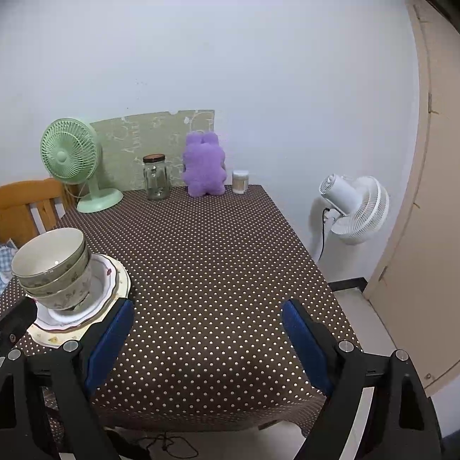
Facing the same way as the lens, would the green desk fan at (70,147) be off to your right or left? left
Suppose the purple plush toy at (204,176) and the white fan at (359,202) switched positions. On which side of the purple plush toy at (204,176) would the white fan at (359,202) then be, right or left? left
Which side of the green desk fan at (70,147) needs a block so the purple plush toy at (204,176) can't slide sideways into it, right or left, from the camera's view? right
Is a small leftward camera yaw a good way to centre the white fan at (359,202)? no
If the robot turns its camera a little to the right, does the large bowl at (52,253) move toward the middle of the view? no
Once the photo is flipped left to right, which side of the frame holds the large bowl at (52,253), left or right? right
